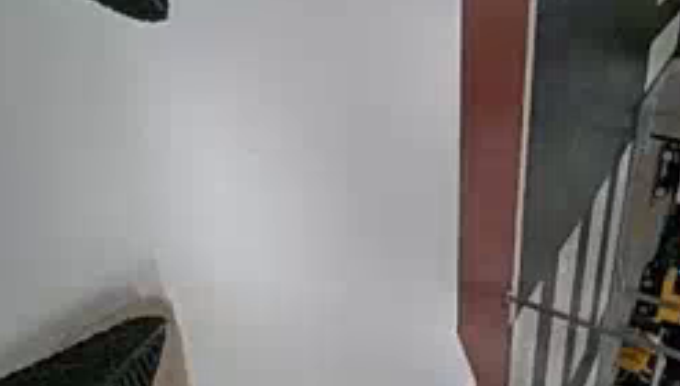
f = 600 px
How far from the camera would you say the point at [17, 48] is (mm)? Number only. 257
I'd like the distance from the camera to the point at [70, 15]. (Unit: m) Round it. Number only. 0.27
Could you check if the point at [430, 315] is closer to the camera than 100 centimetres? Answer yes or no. yes
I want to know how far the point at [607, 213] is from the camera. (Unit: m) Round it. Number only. 5.51
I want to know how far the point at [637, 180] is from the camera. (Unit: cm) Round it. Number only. 648
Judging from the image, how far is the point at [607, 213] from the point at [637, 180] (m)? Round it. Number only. 1.32
